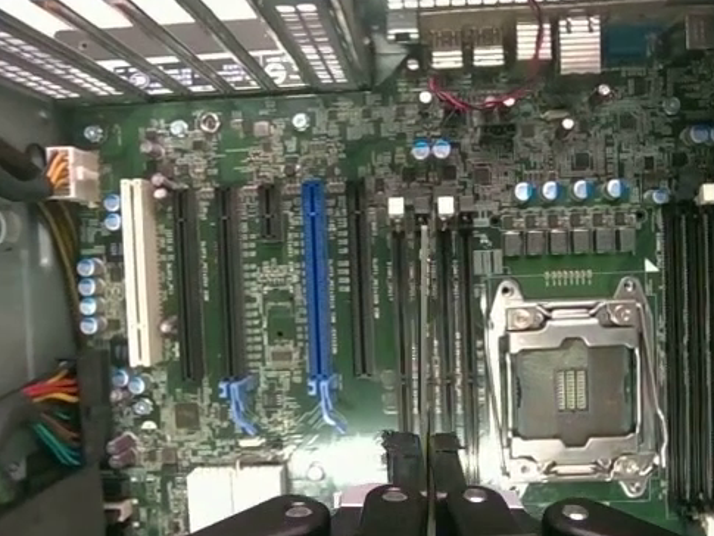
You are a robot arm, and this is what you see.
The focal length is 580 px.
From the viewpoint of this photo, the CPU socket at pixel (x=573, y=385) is 26.3 centimetres away.
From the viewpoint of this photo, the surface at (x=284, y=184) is 27.9 centimetres away.
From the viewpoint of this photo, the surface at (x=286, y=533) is 9.3 centimetres away.
